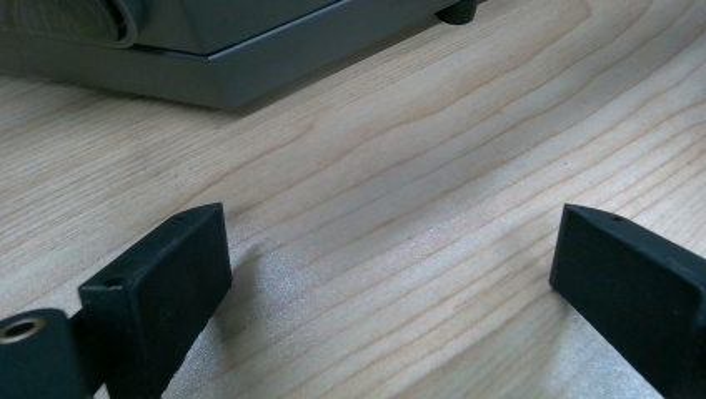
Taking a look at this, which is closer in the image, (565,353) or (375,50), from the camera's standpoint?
(565,353)

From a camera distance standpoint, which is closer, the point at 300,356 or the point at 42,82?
the point at 300,356

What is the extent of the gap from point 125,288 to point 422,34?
0.384 ft

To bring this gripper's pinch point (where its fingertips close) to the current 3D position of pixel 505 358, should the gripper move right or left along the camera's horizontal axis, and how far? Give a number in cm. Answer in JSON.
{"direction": "right", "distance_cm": 2.3}

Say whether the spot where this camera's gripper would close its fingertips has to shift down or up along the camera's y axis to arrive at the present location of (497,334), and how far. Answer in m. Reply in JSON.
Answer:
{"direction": "down", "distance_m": 0.023}

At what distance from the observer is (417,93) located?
113 mm

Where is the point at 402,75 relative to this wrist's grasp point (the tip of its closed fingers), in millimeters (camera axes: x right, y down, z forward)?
(6, -48, 3)

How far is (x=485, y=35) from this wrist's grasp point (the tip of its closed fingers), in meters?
0.08

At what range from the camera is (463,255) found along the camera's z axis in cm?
8.9

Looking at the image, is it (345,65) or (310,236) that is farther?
(345,65)

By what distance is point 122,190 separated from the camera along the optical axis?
0.10m

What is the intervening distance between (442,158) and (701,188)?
70mm

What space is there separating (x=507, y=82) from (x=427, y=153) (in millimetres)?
40

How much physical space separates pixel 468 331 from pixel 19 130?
0.449 feet

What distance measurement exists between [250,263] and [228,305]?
0.01m

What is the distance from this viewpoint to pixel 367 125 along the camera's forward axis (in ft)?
0.35

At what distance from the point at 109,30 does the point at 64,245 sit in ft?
0.17

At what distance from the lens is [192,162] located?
10.1 centimetres

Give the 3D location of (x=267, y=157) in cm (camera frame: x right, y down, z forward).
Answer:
(-2.4, -1.2, 10.2)

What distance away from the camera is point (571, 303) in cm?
7.5

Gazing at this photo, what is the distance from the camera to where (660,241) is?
0.202ft

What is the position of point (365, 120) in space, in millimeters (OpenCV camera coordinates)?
(4, -24, 108)

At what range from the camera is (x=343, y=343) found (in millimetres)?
79

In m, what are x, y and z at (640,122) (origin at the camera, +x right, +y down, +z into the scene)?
(0.087, -0.024, 0.109)

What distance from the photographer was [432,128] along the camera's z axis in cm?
10.7
